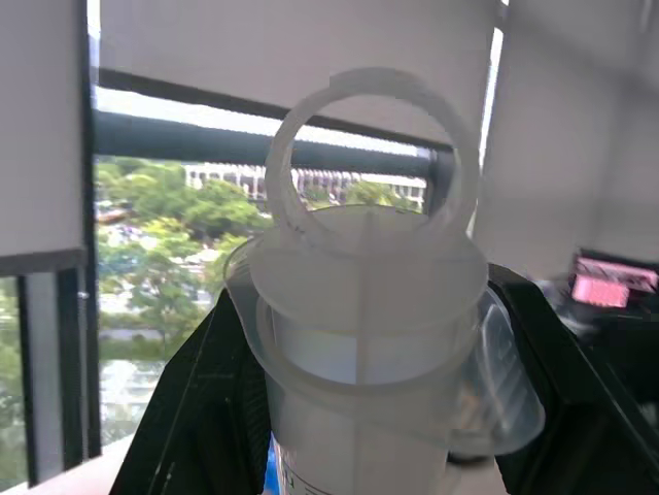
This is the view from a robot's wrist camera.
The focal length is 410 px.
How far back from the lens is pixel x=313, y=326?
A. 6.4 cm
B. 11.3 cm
A
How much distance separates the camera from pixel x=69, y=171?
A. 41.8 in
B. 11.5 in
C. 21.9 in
C
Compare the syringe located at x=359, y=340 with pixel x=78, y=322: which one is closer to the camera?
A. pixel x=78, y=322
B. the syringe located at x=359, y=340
B
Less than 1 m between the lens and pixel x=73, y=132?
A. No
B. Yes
B
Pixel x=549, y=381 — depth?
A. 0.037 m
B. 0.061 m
B
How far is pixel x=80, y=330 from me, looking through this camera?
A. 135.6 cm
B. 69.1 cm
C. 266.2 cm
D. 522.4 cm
B
